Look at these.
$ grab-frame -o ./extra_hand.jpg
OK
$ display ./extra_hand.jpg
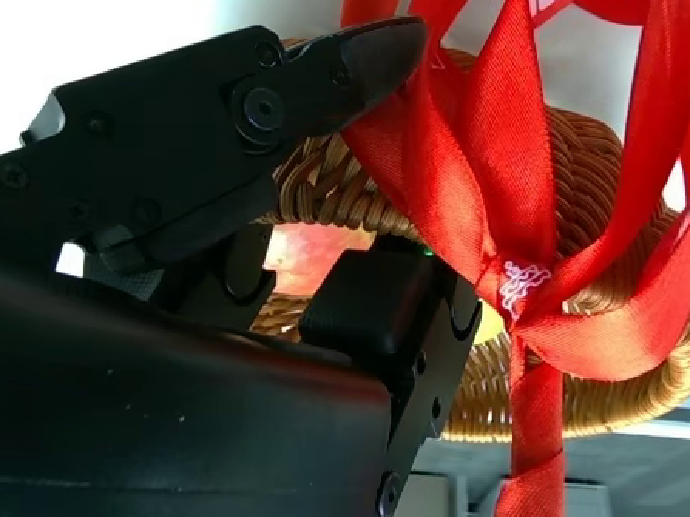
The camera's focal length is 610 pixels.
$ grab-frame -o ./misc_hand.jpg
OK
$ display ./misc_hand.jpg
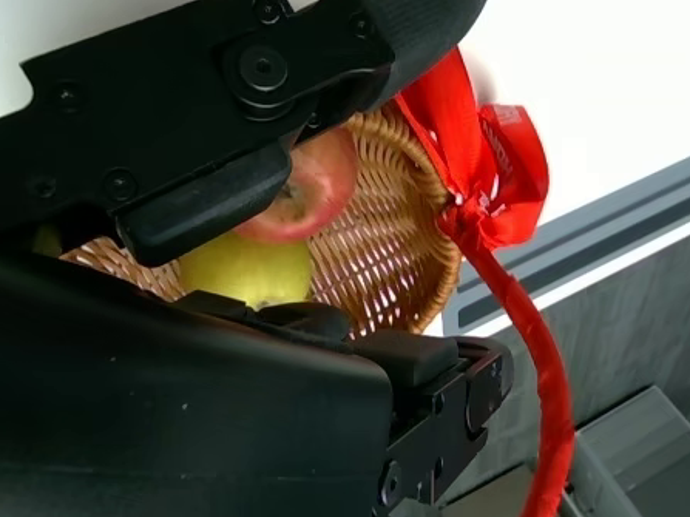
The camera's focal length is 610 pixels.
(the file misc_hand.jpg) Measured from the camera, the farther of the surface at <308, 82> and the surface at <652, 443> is the surface at <652, 443>.
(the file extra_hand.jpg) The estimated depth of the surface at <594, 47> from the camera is 20.0 centimetres.
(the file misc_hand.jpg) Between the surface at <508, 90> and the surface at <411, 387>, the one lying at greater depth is the surface at <508, 90>.
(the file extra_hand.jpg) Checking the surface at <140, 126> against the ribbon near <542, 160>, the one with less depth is the surface at <140, 126>.
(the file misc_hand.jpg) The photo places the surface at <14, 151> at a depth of 7.1 centimetres.
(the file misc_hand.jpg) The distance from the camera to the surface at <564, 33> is 32.7 centimetres.
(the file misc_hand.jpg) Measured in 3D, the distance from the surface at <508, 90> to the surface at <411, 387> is 26.6 centimetres.
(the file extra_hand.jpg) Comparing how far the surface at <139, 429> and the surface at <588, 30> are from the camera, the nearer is the surface at <139, 429>.
